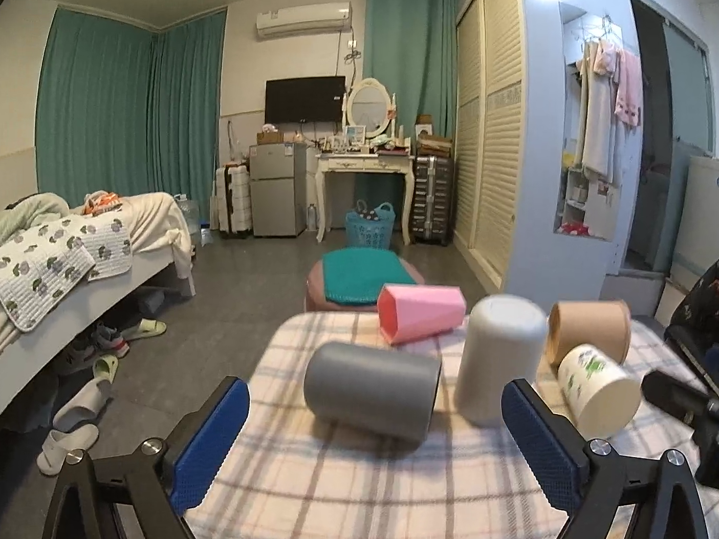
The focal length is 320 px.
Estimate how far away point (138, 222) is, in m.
1.058
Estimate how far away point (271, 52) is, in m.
2.219
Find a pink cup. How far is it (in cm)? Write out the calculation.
Location: (420, 311)
Edge pixels: (421, 285), (421, 340)
Size in pixels = 340 - 285 = 55 px
True size ≈ 6.5 cm
Distance = focal length · true size / size in pixels = 320 · 6.5 / 55 = 37.8 cm
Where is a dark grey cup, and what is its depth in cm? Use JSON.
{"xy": [371, 397], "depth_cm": 21.8}
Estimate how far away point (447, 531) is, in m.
0.162
